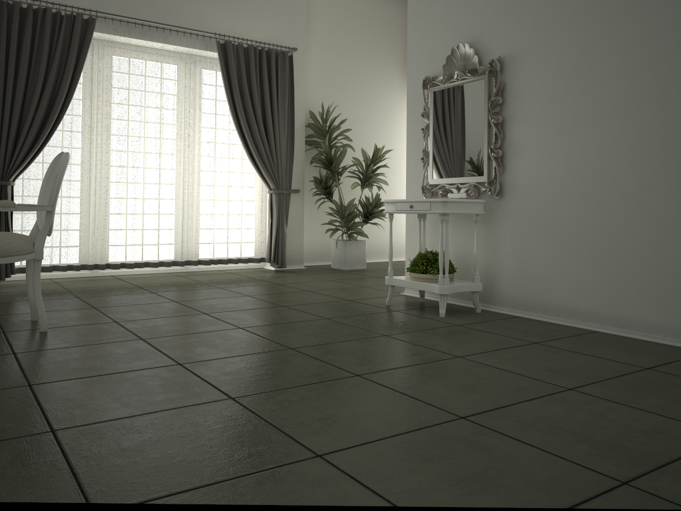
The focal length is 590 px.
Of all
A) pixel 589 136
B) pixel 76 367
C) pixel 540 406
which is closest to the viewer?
pixel 540 406

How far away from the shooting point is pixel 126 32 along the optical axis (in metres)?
5.91

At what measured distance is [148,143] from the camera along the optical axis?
240 inches

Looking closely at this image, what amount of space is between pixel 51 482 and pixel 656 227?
3.15 m

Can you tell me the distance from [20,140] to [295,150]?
10.00 ft

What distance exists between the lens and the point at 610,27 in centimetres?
345

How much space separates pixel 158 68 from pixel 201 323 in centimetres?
353

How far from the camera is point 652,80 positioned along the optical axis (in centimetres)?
327

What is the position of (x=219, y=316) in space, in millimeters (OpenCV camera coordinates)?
(-809, 403, 3981)

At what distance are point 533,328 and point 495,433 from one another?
6.15 ft

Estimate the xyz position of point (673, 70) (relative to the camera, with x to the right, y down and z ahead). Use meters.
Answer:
(1.84, -1.02, 3.17)

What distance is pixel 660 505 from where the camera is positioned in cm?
150

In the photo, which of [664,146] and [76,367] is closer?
[76,367]

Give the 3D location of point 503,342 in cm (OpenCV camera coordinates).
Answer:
(90, 47, 329)

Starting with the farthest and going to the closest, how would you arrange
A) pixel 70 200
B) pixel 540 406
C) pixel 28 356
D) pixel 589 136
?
pixel 70 200, pixel 589 136, pixel 28 356, pixel 540 406

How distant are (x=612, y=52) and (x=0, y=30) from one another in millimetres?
5053

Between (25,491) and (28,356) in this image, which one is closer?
(25,491)

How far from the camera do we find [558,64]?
376 centimetres

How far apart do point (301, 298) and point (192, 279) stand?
1.73 m

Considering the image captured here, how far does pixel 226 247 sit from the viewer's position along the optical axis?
6.63 m

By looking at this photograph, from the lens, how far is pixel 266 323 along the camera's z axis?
12.4 feet

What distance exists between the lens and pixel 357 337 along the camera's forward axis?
338cm

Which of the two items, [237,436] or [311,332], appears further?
[311,332]
